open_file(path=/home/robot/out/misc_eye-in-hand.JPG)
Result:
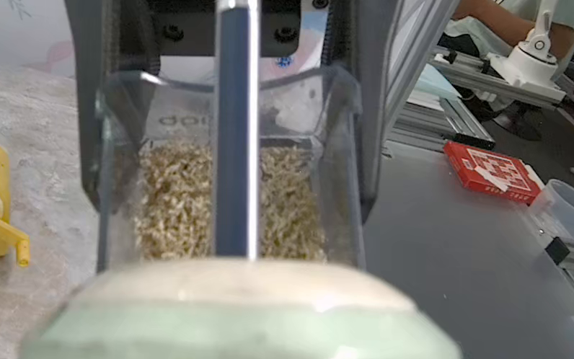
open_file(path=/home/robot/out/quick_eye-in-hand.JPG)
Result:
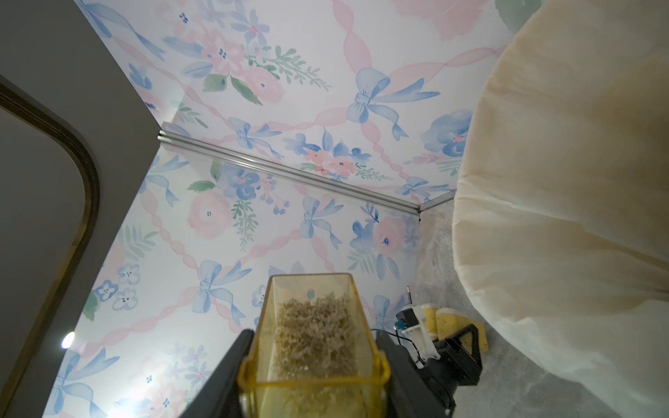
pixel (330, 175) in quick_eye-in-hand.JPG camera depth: 81.9 centimeters
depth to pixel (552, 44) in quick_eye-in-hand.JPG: 19.3 centimeters
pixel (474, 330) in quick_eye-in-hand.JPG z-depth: 46.4 centimeters
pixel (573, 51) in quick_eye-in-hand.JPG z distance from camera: 19.0 centimeters
